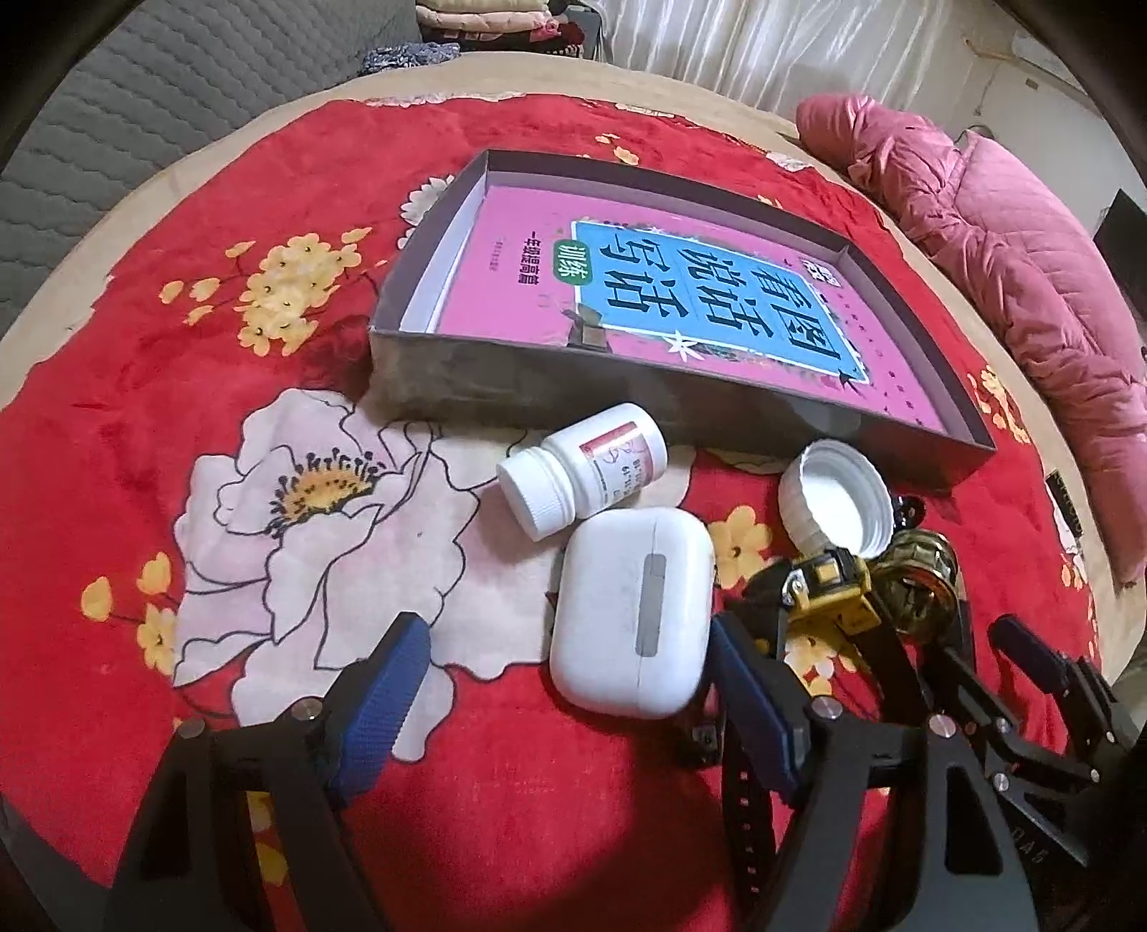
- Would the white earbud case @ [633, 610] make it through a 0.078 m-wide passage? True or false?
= True.
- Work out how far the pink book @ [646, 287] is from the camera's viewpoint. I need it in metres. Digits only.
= 0.203
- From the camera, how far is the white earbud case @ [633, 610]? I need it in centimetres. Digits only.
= 10.9
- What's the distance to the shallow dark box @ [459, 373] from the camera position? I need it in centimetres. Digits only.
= 13.1
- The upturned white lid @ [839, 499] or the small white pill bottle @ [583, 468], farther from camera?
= upturned white lid
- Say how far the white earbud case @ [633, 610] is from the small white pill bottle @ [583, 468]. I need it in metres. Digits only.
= 0.040
